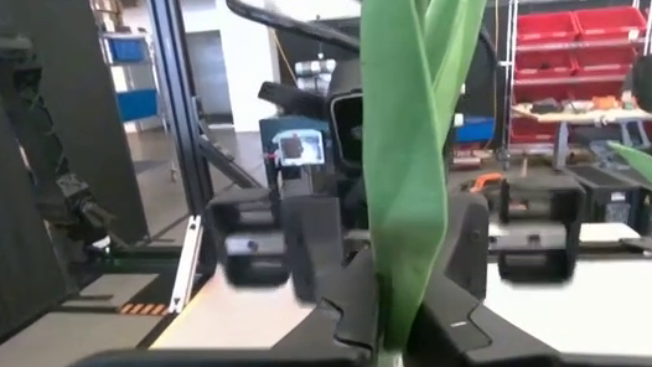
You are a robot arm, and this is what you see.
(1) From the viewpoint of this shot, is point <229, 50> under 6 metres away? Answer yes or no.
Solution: Yes.
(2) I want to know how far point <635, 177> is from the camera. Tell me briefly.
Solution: 1.92 metres from the camera.
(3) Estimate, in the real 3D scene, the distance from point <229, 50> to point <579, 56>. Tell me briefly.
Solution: Somewhere around 3.70 metres.
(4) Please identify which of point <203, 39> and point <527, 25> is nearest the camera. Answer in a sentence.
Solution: Point <527, 25> sits closer.
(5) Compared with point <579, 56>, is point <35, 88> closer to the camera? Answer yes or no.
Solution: Yes.
